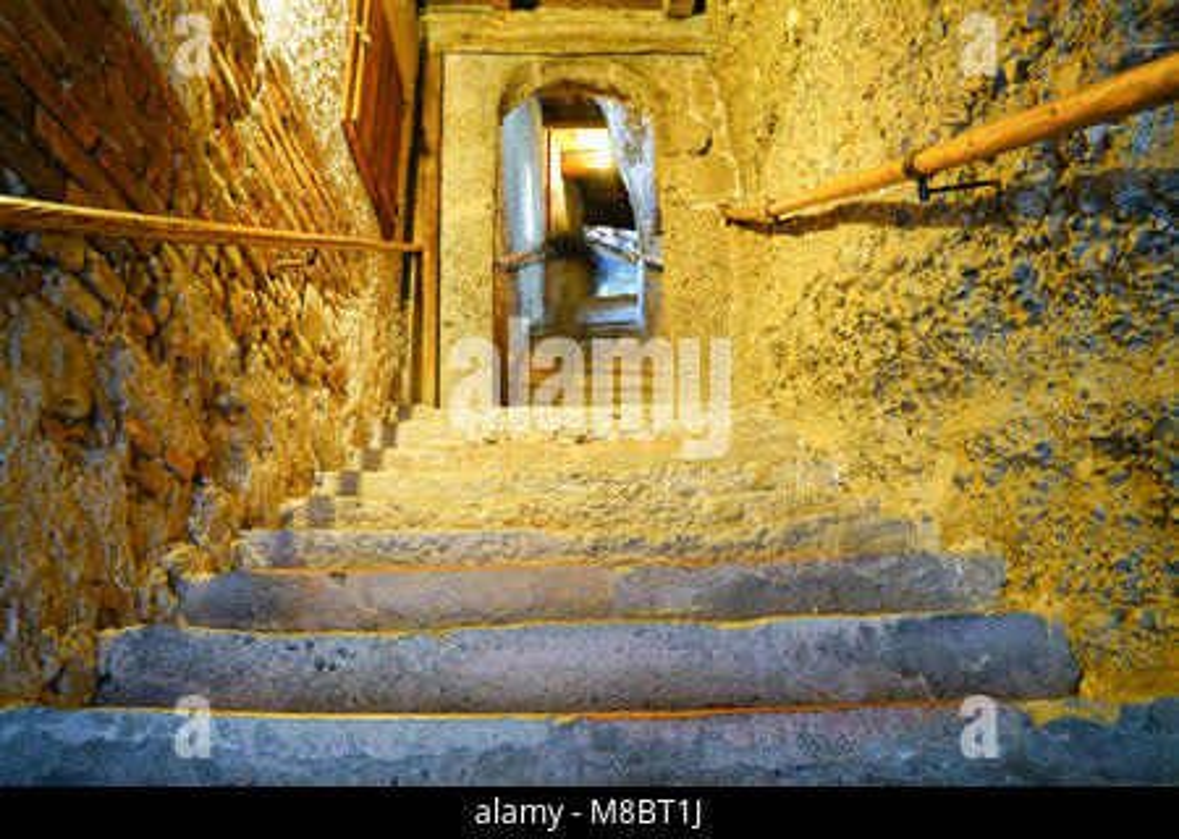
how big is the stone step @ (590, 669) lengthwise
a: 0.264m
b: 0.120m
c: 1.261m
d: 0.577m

c

